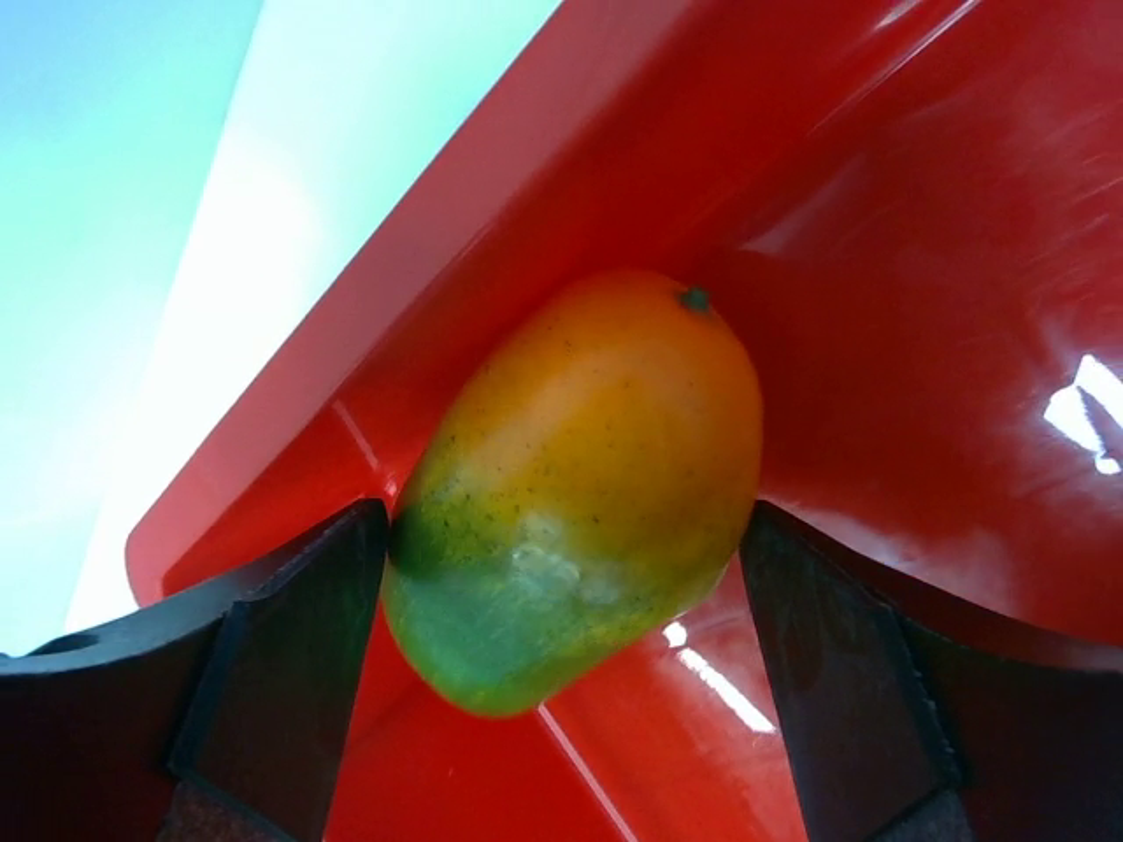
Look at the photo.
[request] wondering how long the mango at [581, 474] is
Round it.
[reply] Around 9 cm, longest side.
[request] Width of the mango at [581, 474] please. Round it.
[reply] Looks like 6 cm.
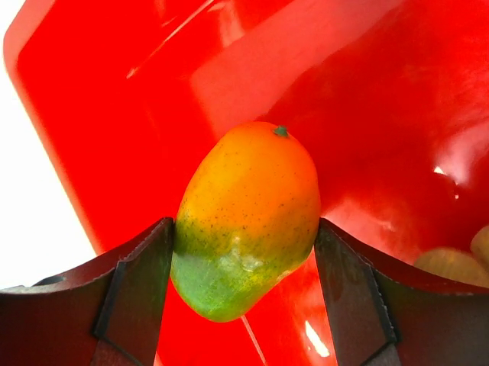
[request] Width of the green-and-orange mango at [248, 213] please. Round it.
[reply] Looks like 9 cm.
